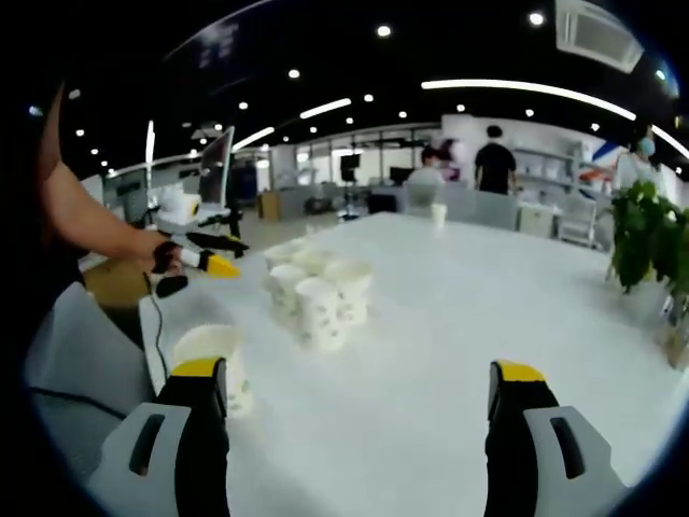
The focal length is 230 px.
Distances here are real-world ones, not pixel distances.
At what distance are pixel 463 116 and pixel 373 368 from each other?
204.45 inches

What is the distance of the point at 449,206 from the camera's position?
104.4 centimetres

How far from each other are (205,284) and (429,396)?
1.711 feet

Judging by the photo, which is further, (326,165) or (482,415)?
(326,165)

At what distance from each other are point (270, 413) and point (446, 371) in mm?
204

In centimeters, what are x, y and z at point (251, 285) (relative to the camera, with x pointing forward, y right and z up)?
(46.3, -22.7, -5.3)

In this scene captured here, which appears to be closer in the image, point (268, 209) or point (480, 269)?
point (480, 269)

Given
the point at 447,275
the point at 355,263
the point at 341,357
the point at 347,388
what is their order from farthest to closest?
1. the point at 447,275
2. the point at 355,263
3. the point at 341,357
4. the point at 347,388

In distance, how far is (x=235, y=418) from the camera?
0.171m

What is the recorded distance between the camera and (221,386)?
0.081 m

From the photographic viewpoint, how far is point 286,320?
0.326 metres

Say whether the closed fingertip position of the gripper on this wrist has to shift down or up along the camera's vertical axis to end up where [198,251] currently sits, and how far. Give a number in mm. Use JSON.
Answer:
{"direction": "up", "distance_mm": 71}

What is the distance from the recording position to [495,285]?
1.368 feet

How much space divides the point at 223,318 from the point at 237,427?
0.225m

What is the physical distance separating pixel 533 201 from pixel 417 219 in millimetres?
4013

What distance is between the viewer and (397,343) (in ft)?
0.954

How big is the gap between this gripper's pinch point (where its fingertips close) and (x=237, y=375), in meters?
0.129

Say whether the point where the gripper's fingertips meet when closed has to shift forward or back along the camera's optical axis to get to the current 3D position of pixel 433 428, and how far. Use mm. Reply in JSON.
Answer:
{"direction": "forward", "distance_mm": 36}

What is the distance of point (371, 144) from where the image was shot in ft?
17.201

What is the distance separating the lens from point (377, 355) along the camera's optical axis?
0.270m

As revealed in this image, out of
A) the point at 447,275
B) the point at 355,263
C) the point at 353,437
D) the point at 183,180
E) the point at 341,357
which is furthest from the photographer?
the point at 183,180

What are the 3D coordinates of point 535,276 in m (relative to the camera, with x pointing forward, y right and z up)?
(0.438, 0.455, -0.036)

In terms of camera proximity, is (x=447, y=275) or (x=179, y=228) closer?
(x=179, y=228)

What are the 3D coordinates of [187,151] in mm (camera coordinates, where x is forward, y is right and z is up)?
(4288, -4426, 2941)

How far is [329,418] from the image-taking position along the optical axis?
0.605ft

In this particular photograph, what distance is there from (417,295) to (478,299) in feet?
0.390

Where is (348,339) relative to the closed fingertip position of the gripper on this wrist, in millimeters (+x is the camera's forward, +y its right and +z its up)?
(174, -20, -52)
